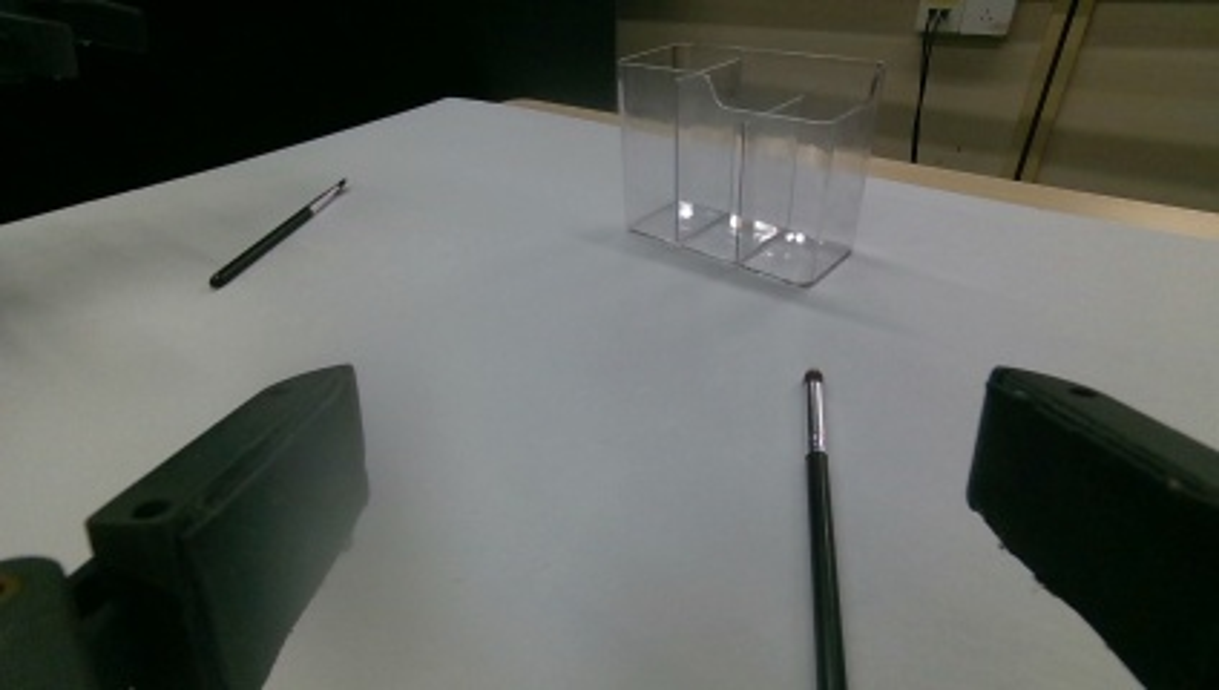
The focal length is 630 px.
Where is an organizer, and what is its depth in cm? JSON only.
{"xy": [746, 122], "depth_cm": 29.9}
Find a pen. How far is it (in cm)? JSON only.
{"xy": [271, 237], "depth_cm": 40.8}
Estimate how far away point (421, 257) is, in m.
0.381
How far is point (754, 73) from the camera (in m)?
0.345
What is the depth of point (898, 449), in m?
0.227
